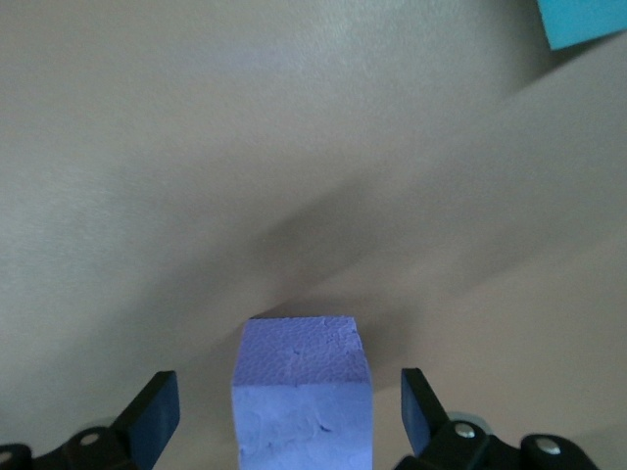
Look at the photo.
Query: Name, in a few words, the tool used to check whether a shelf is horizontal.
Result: A spirit level.
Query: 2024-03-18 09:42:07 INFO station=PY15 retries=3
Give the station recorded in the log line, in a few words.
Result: PY15
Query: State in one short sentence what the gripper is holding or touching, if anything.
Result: The gripper doesn't appear to be holding or touching anything.
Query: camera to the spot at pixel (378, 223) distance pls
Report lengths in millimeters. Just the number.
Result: 198
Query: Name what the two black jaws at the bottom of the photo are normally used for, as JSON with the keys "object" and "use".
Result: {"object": "black jaws", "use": "grasping and moving objects"}
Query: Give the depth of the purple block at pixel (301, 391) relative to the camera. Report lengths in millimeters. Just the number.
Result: 150
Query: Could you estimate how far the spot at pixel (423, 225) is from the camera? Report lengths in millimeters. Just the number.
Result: 199
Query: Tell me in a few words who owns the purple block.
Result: Can't tell from the photo.
